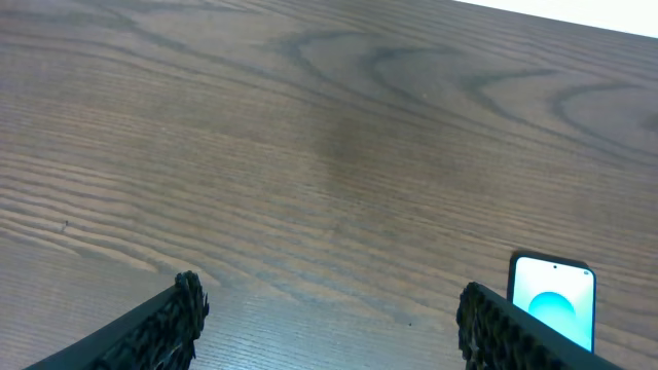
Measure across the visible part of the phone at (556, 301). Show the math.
Actual span: about 7.6 cm
Edge pixels: (508, 296), (594, 305)
Apparent span = sqrt((594 - 508)^2 + (305 - 296)^2) = 86 px
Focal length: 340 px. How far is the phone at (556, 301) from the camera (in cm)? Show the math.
Depth = focal length * actual span / apparent span = 340 * 7.6 / 86 = 30.0 cm
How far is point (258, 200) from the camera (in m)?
0.32
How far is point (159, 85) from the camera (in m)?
0.35
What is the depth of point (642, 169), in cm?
33.6
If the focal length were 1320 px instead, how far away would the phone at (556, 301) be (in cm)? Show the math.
Depth = focal length * actual span / apparent span = 1320 * 7.6 / 86 = 116.7 cm
